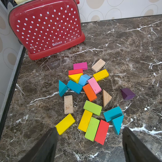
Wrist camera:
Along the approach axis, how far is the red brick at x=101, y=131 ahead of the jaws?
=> 4.7 inches
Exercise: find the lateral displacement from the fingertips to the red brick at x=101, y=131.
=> 1.6 inches right
